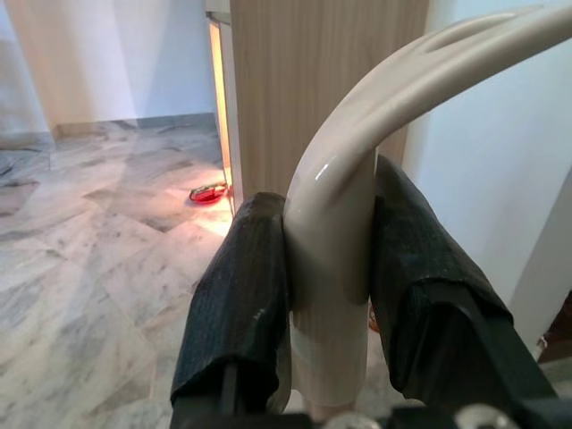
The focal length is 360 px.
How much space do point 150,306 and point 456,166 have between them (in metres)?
0.93

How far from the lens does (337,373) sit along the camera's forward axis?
0.10m

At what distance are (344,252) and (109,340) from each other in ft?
3.59

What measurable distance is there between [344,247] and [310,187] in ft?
0.05

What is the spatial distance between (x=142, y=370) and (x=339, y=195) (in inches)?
39.53

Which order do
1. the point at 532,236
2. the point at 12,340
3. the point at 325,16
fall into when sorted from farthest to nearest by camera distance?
1. the point at 12,340
2. the point at 325,16
3. the point at 532,236

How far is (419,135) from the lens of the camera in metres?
0.91

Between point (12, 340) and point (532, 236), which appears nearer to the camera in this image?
point (532, 236)

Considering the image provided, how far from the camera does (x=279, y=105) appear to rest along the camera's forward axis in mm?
850

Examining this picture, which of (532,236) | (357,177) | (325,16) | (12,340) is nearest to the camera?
(357,177)

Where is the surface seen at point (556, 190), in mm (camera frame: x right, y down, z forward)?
(444, -31, 597)

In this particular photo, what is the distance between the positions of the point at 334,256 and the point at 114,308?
1182 mm

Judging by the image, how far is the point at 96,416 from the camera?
2.643 feet

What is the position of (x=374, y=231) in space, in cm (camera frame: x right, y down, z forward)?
(1.7, 0.4, 7.3)

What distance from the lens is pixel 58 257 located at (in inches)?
51.10

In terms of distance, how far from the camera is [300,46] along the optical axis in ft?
2.66

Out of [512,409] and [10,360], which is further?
[10,360]

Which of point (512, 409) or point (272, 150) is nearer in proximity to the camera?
point (512, 409)

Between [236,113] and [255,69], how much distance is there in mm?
112

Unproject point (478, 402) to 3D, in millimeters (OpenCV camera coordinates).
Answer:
(44, 45, 83)

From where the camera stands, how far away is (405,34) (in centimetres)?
84.2

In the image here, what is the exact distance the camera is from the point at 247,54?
0.80m

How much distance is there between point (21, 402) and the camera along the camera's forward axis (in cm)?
83.4
